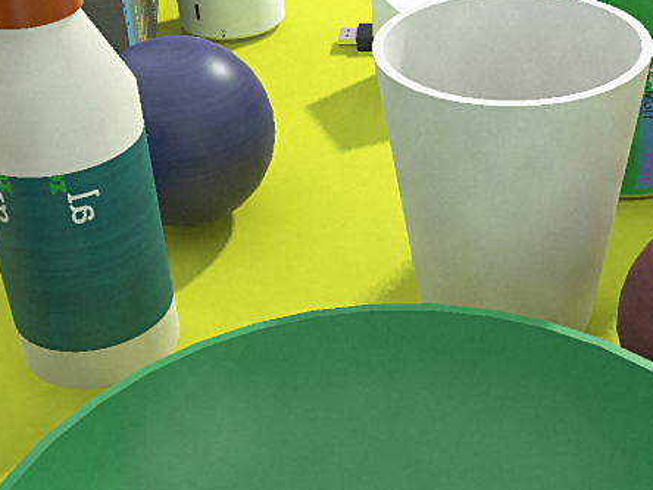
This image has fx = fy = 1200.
Determine the distance from the ball at column 200, row 125 to the bottle at column 63, row 174.
Answer:
83 millimetres
Work out how far the surface at column 77, row 3 is from the cup at column 511, row 165.
Answer:
127 millimetres
What's the camera depth reading for the surface at column 462, row 125?
Answer:
325 millimetres
Of the two, the bottle at column 63, row 174 and the ball at column 200, row 125, which is closest to the camera?
Answer:
the bottle
The cup at column 511, row 165 — depth?
Answer:
329 millimetres
Depth of the surface at column 71, row 108 from the viewer?
Answer:
334 millimetres
How far off is the surface at column 37, row 481 from the surface at column 271, row 78?
Answer:
316 millimetres
